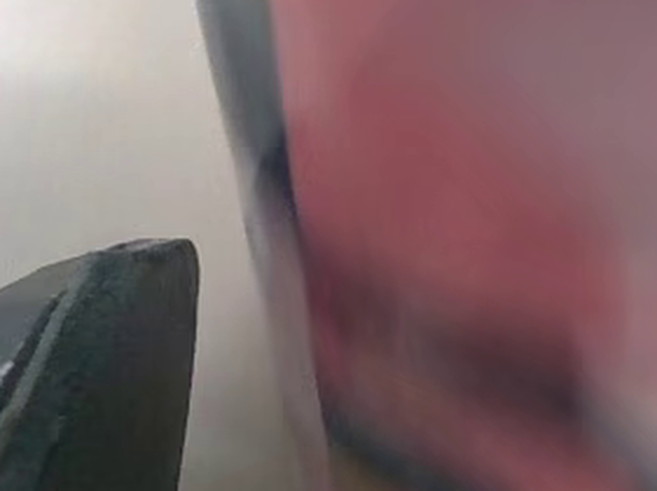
Q: Would you say the surface at (181, 333) is behind the surface at (45, 464), depth-wise, from the camera's view? (yes/no)
A: yes
Q: I'd like the distance from the camera to the surface at (585, 382). [centimeters] Number only.
A: 6.2
Q: Measure how far the surface at (66, 368) and the surface at (585, 382) are from each other. [centimeters] Number only.
A: 3.7
Q: Estimate depth: the surface at (66, 368). [centimeters] Number only.
A: 6.9
Q: Identify whichever of the surface at (183, 263) and the surface at (450, 351) lies farther from the camera.
A: surface at (183, 263)
Q: Quick one: depth of the surface at (19, 316) in centimeters? Number only.
A: 7.3
